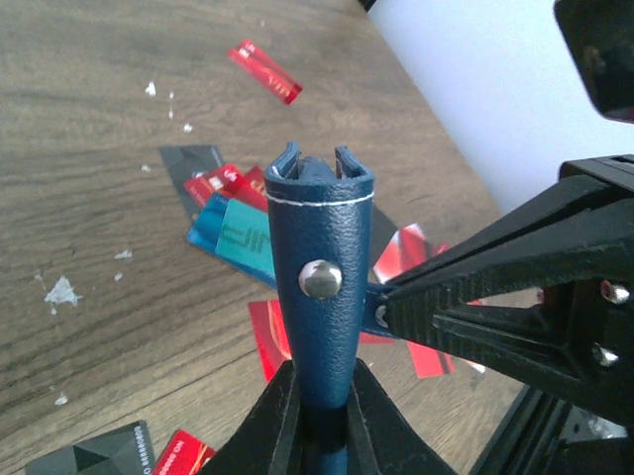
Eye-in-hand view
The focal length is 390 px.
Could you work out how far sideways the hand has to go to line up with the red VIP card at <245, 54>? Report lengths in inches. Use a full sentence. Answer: The arm's lateral step to align the jaws with the red VIP card at <245, 54> is 3.4 inches left.
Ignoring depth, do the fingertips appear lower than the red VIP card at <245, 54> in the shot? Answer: Yes.
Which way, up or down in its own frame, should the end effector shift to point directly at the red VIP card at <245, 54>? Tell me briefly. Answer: You'd move up.
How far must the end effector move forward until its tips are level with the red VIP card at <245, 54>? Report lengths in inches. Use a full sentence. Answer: Only counting the approach direction, the red VIP card at <245, 54> is forward of the fingertip plane by 16.2 inches.
